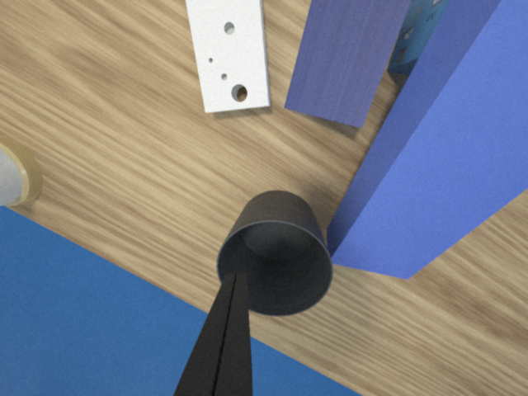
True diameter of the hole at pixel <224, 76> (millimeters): 6
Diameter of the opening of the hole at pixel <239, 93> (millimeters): 16
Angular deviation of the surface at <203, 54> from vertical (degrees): 90
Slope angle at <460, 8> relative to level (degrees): 90
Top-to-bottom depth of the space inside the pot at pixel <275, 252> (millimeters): 86
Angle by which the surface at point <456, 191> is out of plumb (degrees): 66
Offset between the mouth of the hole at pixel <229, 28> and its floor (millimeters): 9
